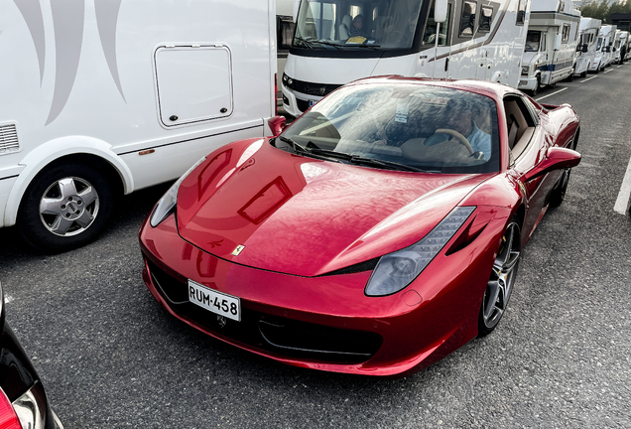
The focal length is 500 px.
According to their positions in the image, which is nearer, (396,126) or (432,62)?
(396,126)

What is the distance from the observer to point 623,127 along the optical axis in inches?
393

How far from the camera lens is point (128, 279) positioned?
3.27 meters

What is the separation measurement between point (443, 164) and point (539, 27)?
14475 millimetres

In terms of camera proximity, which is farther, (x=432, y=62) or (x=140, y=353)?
(x=432, y=62)

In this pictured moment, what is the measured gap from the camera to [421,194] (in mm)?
2594

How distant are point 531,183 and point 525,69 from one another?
1248cm

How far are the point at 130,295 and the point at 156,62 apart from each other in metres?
1.94

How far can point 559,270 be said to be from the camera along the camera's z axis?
141 inches

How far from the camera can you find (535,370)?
2.50m

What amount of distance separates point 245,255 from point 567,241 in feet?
9.96

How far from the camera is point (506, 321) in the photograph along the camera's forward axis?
293 centimetres

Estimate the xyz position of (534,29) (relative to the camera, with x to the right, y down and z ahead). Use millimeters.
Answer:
(6561, -5549, 15070)

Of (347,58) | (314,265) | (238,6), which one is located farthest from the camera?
(347,58)

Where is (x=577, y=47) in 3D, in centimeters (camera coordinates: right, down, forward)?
(1036, -660, 1984)

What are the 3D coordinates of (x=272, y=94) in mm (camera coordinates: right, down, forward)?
(-444, -1230, 5172)

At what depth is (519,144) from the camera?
3.49m

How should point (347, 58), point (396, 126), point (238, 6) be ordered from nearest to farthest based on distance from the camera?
point (396, 126) → point (238, 6) → point (347, 58)

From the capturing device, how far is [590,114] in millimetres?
11711

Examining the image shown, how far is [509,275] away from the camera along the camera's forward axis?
2938 millimetres

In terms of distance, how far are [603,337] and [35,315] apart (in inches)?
126

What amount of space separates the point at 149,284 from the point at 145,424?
29.8 inches
